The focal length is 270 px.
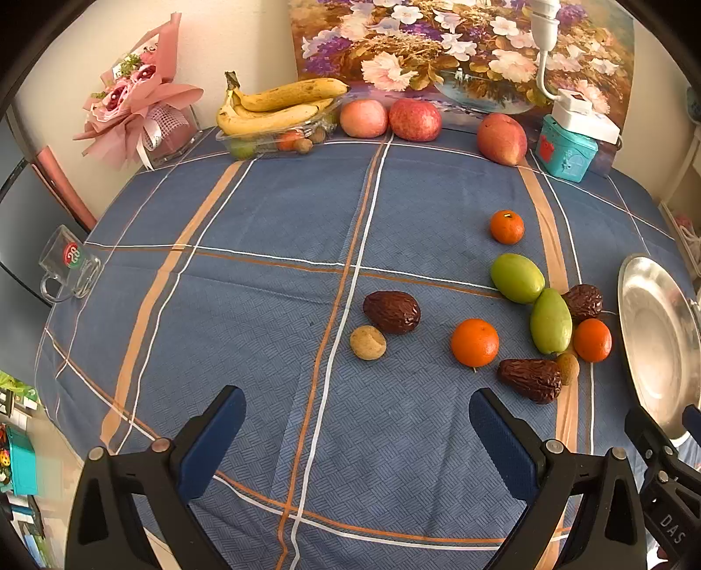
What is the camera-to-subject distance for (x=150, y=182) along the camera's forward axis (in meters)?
0.41

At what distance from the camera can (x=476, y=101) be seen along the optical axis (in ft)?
1.00

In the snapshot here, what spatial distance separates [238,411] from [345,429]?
10.7 centimetres

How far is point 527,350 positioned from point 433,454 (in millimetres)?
117

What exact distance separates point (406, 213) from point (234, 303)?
19.9cm

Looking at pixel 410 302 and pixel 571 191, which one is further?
pixel 571 191

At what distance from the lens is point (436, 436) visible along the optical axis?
0.570 feet

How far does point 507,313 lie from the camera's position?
0.21m

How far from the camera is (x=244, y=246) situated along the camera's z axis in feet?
0.90

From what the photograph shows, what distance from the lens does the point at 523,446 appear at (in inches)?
2.52

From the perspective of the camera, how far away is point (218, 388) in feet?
0.67

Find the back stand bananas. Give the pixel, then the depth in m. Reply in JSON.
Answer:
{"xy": [281, 105], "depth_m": 0.319}

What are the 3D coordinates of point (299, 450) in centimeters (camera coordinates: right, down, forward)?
(-4.0, 10.5, 17.8)

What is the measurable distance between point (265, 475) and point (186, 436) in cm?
13.4

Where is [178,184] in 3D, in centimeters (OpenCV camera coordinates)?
(-31.8, -22.2, 37.3)

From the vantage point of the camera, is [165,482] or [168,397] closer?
[165,482]

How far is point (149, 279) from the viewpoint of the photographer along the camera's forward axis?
10.73 inches

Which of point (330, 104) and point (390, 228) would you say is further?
point (330, 104)

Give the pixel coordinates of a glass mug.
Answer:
[70, 263]
